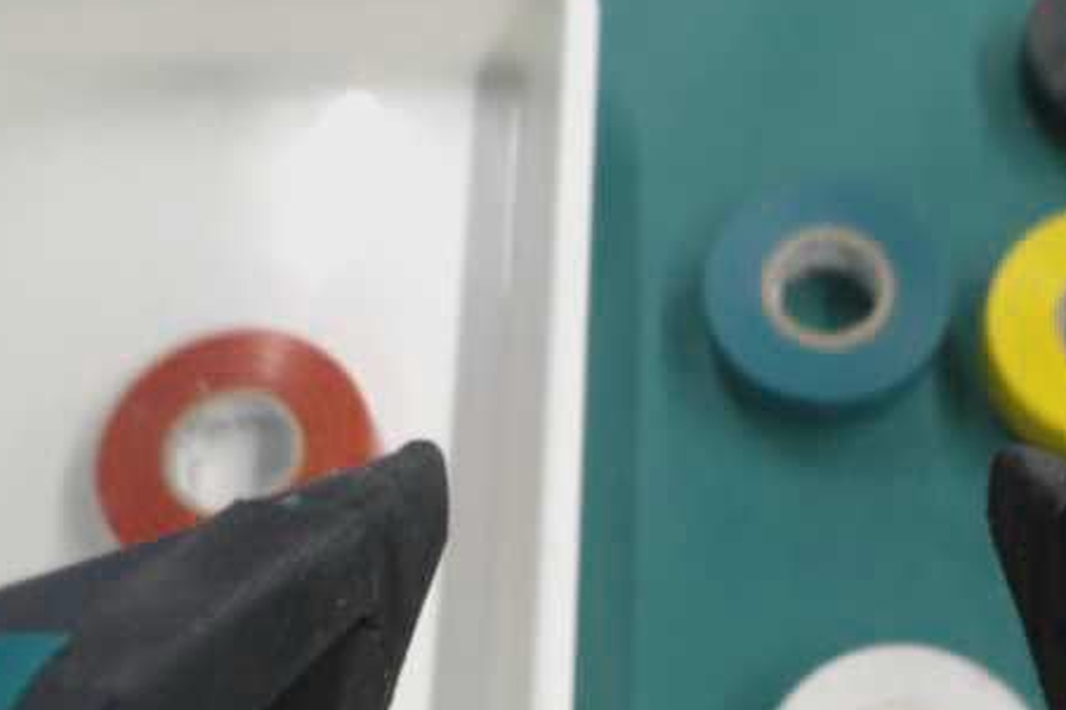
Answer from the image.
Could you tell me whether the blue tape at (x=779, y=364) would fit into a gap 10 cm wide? Yes.
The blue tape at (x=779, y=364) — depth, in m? 0.421 m.
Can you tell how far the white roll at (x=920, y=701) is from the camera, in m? 0.381 m.
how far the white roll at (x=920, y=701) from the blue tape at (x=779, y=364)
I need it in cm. 10.2 cm.
